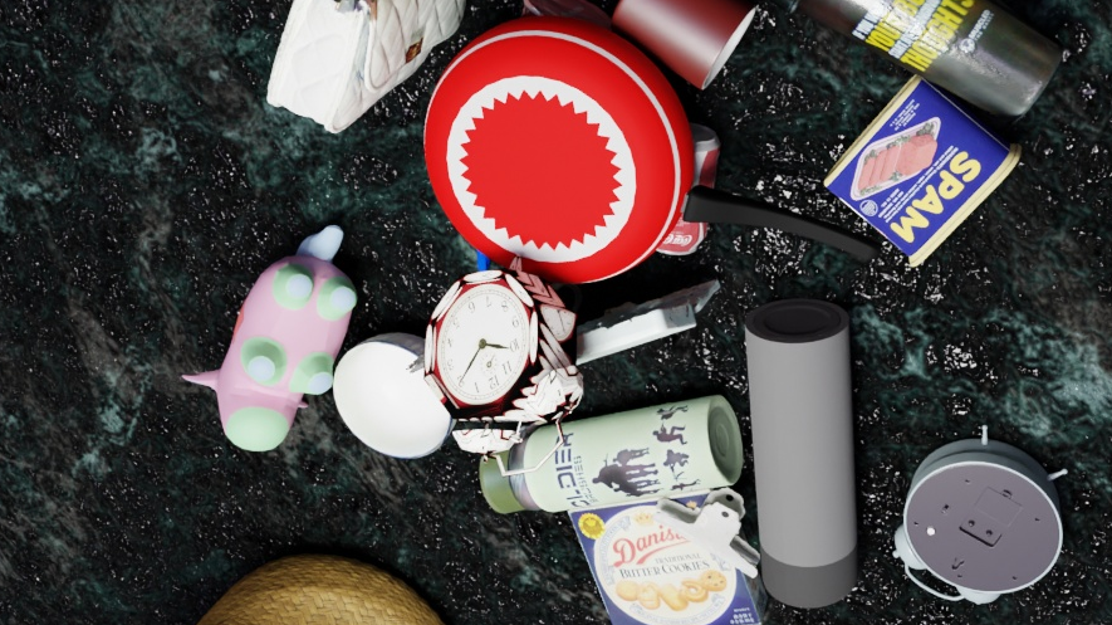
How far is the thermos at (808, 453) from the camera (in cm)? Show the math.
Edge pixels: (796, 299), (810, 608)
Physical size across the view ≈ 25.3 cm
Size in pixels = √((810 − 796)² + (608 − 299)²) = 309 px
Focal length ≈ 1150 px
Depth = focal length × physical size ÷ size in pixels = 1150 × 25.3 ÷ 309 = 94.2 cm
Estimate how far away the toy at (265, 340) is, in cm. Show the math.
Edge pixels: (343, 237), (217, 404)
Physical size across the view ≈ 19.0 cm
Size in pixels = √((343 − 217)² + (404 − 237)²) = 209 px
Depth = focal length × physical size ÷ size in pixels = 1150 × 19.0 ÷ 209 = 104.5 cm
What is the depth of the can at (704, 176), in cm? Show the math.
Edge pixels: (711, 129), (675, 256)
Physical size across the view ≈ 10.4 cm
Size in pixels = √((711 − 675)² + (256 − 129)²) = 132 px
Depth = focal length × physical size ÷ size in pixels = 1150 × 10.4 ÷ 132 = 90.6 cm
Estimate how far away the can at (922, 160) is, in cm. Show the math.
Edge pixels: (969, 114), (869, 224)
Physical size across the view ≈ 11.0 cm
Size in pixels = √((969 − 869)² + (224 − 114)²) = 149 px
Depth = focal length × physical size ÷ size in pixels = 1150 × 11.0 ÷ 149 = 84.9 cm
